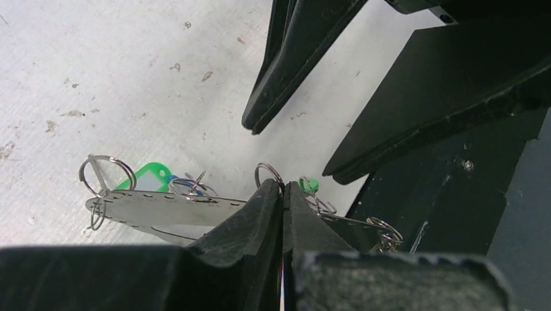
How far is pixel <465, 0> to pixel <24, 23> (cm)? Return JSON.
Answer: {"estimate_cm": 28.1}
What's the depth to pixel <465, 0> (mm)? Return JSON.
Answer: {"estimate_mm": 113}
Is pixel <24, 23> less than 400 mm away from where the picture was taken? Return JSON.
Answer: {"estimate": true}
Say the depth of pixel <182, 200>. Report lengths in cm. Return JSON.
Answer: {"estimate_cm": 18.6}
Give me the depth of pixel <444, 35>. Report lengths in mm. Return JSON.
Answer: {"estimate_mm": 133}
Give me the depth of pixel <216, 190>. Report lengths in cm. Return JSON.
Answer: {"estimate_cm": 26.3}
